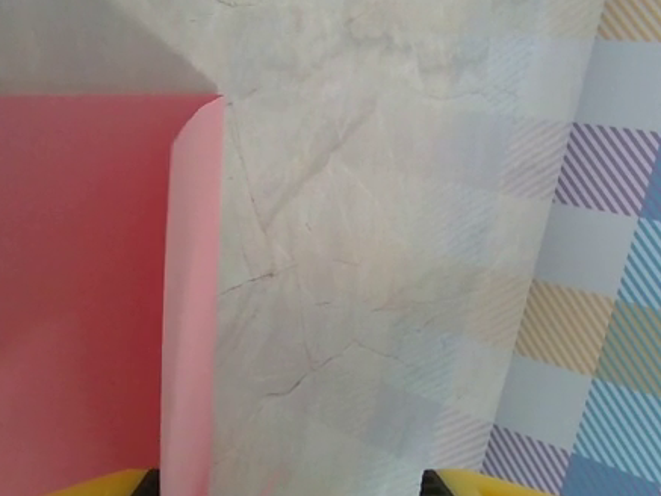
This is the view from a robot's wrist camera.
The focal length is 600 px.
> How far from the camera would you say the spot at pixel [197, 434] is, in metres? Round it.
0.17
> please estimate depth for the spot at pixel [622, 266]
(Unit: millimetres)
653
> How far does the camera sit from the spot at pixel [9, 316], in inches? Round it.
4
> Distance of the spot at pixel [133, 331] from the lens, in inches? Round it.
5
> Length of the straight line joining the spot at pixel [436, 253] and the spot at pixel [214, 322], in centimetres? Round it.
19
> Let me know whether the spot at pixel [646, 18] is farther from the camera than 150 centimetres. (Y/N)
N
